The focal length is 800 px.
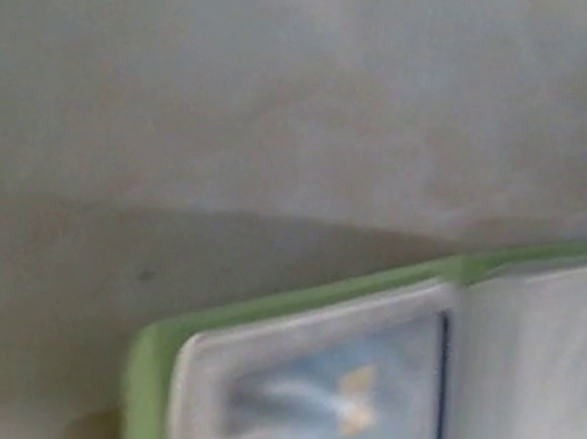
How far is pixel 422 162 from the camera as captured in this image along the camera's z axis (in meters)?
0.146

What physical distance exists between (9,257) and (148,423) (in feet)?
0.113

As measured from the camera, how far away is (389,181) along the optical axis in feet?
0.468

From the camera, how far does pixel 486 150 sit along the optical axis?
0.508 ft

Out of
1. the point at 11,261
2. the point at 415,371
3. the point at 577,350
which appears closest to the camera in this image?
the point at 11,261

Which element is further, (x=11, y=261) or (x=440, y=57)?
(x=440, y=57)

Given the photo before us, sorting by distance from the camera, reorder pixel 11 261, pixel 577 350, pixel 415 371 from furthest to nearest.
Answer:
pixel 577 350, pixel 415 371, pixel 11 261

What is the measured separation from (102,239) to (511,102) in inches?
3.33

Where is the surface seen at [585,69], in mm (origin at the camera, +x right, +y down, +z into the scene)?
(59, -30, 167)

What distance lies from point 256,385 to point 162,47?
0.050 metres

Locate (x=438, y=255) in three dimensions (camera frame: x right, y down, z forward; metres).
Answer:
(0.027, 0.007, 0.151)

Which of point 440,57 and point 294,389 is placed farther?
point 440,57

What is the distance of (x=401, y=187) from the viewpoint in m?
0.144

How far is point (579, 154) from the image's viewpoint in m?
0.170

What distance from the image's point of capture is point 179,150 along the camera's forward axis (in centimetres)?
12.0

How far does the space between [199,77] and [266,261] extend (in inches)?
1.22

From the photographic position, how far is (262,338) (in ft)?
0.382

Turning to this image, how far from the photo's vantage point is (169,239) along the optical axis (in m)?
0.120

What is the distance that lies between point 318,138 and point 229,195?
0.019 metres

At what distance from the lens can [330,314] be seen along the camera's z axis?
12.5 centimetres

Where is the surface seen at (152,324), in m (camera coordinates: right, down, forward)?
(-0.021, 0.016, 0.120)

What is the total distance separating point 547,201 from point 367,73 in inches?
2.12
